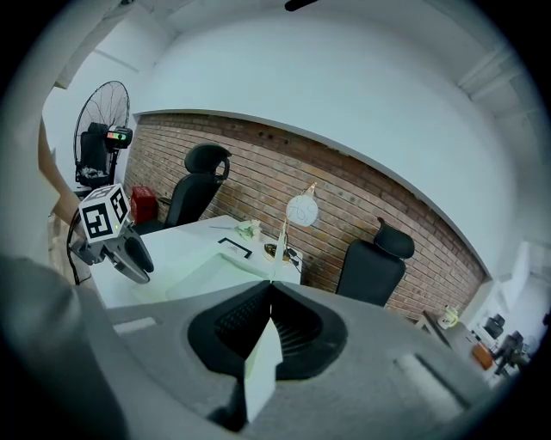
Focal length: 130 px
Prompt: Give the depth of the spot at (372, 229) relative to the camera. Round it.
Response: 73 cm

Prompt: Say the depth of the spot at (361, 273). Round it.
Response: 58 cm

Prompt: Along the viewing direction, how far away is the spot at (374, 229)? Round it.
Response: 72 cm

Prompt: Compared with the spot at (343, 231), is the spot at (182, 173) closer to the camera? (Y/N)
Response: N

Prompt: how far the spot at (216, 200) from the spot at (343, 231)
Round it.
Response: 95 cm

